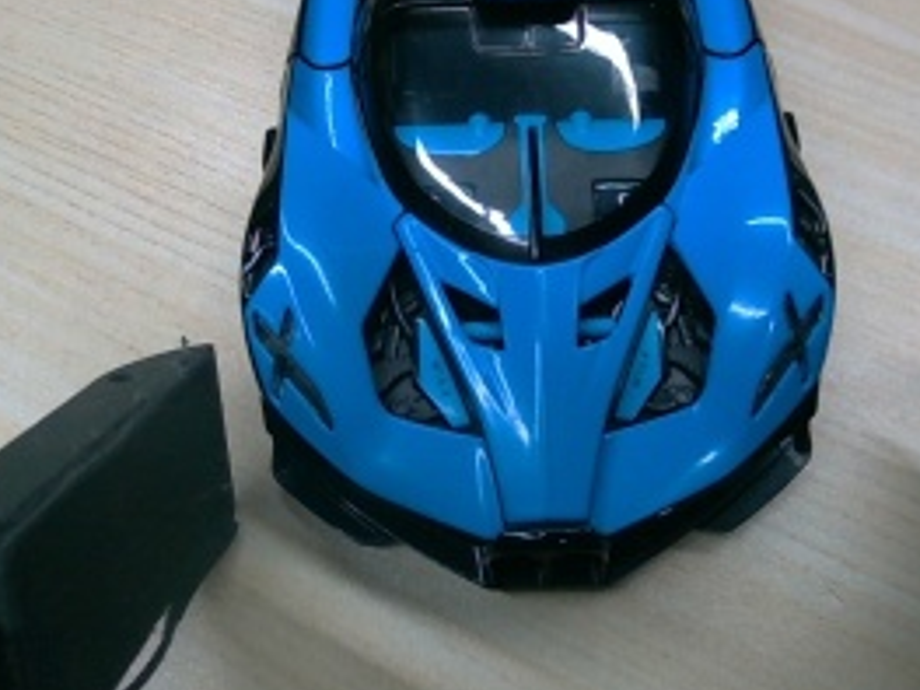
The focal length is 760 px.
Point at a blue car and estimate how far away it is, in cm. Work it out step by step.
Pixel: (536, 253)
Edges: (246, 245), (830, 245)
Size in the image = 830 - 246 = 584 px
Physical size ≈ 6.6 cm
Depth = focal length × physical size / size in the image = 760 × 6.6 / 584 = 8.6 cm
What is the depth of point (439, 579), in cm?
9.3
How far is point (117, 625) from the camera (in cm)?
6.3
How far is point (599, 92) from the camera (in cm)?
8.7
